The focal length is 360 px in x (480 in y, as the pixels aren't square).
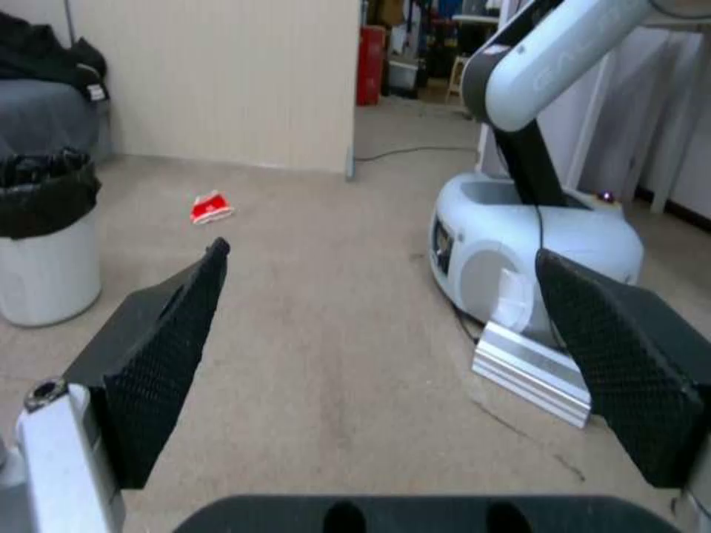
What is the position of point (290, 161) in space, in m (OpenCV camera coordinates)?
(-0.352, -0.410, 1.895)

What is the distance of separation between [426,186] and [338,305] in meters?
1.04

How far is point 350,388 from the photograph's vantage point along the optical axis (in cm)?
77.2

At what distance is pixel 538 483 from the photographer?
0.63 m

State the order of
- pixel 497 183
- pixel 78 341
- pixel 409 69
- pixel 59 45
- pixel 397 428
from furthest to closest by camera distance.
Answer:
pixel 409 69 > pixel 59 45 > pixel 497 183 > pixel 78 341 > pixel 397 428

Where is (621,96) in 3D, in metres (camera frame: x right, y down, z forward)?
(1.419, -0.694, 1.967)

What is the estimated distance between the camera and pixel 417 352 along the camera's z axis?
879 millimetres

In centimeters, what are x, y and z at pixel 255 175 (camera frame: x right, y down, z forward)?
(-49.7, -33.0, 175.7)

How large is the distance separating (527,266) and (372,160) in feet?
4.77

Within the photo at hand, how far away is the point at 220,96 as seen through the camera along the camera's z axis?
5.785 ft

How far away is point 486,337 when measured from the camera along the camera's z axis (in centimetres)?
85.2

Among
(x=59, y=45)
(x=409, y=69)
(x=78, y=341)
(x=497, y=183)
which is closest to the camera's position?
(x=78, y=341)

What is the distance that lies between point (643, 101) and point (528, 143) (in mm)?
1511

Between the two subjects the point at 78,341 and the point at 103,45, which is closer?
the point at 78,341

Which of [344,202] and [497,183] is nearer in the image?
[497,183]

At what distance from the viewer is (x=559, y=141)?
1797 mm

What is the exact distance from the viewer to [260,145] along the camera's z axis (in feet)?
6.08

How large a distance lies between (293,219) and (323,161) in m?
0.57

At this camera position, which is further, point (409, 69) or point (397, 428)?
point (409, 69)

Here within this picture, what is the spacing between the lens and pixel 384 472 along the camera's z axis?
2.050 feet

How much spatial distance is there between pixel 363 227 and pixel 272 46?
0.84 m

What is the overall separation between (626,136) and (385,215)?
1475 millimetres

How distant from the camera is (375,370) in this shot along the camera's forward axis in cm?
81.7
